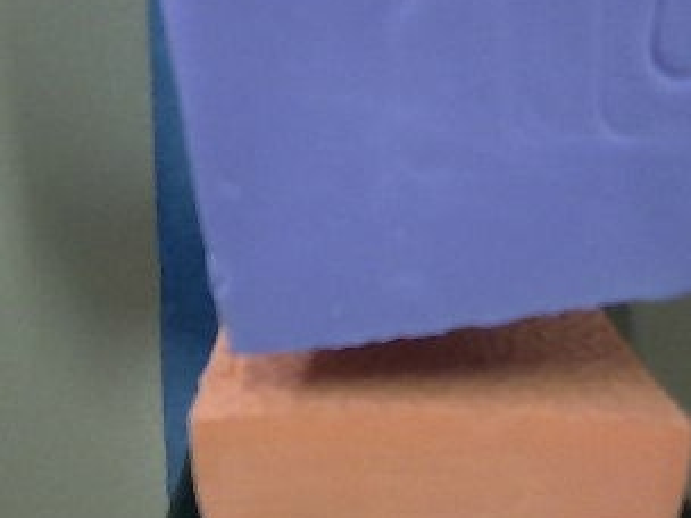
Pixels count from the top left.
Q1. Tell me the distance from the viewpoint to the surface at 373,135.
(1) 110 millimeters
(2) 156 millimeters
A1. 1

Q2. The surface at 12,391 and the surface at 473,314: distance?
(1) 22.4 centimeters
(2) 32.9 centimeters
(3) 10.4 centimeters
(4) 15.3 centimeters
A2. 3

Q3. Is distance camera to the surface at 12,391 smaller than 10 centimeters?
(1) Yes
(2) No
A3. 2

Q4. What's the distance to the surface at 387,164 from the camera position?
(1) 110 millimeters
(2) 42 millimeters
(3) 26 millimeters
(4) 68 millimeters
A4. 1

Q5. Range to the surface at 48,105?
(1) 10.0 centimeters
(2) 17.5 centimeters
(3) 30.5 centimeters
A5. 2

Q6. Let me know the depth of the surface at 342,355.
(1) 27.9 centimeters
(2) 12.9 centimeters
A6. 2

